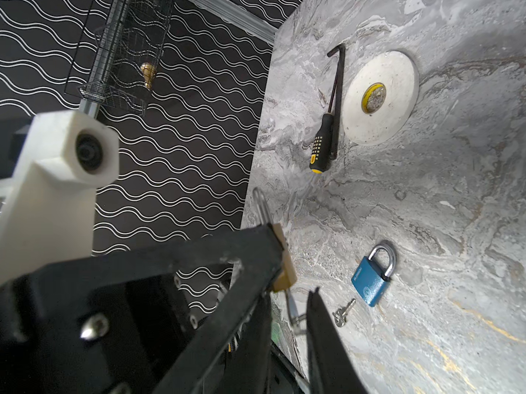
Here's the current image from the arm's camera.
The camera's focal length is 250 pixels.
Taking x to grow rightward, would the offset dx = x_centre - x_object for the white tape roll be negative or positive?
a) negative b) positive

a)

Measuring distance in pixels from the image's bottom edge, which of the blue padlock or the white tape roll is closer?
a) the blue padlock b) the white tape roll

a)

Is the left half of the image free of the white tape roll?
a) no b) yes

b)

